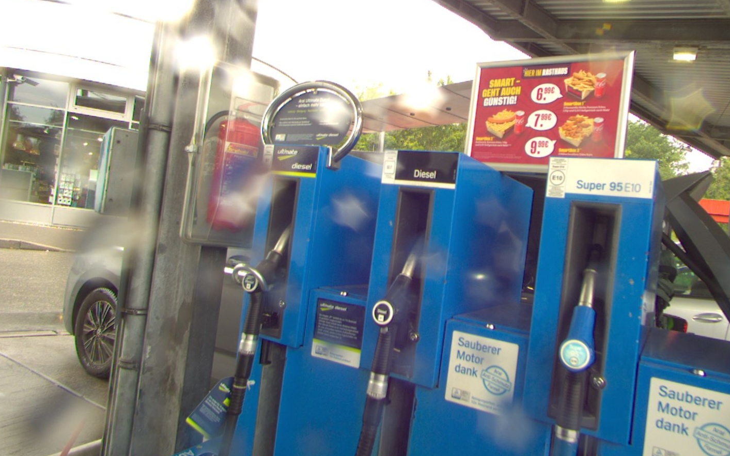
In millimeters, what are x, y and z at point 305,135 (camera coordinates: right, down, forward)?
(-174, -263, 1497)

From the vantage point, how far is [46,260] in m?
9.15

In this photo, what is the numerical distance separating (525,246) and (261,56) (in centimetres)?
121

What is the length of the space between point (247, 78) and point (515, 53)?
105 centimetres

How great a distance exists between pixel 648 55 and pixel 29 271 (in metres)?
8.90

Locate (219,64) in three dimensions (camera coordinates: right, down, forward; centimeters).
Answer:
(-57, -61, 200)

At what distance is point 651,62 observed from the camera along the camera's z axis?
1215mm

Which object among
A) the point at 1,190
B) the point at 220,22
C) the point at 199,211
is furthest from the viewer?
the point at 1,190

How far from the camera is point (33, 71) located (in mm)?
12863

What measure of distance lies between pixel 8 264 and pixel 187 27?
7980 millimetres

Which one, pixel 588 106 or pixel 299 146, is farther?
pixel 299 146

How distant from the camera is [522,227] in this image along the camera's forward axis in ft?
5.14

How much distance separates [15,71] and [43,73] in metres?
0.84

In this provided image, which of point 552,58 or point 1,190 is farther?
point 1,190

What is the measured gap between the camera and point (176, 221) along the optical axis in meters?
2.01

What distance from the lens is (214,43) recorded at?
2065 mm

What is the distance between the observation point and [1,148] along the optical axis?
13.3m

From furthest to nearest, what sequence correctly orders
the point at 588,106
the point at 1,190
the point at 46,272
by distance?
1. the point at 1,190
2. the point at 46,272
3. the point at 588,106

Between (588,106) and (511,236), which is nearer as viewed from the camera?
(588,106)

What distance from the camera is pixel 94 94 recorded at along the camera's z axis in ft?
48.2

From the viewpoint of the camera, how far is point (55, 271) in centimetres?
820

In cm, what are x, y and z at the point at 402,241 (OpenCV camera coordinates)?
(13, 4, 173)

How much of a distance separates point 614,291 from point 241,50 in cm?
182
